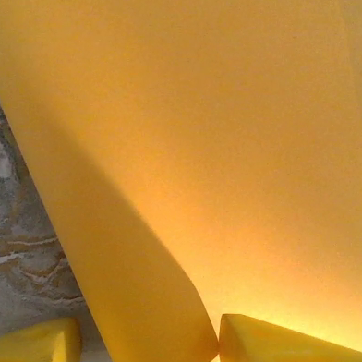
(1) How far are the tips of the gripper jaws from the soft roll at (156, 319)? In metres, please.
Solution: 0.005
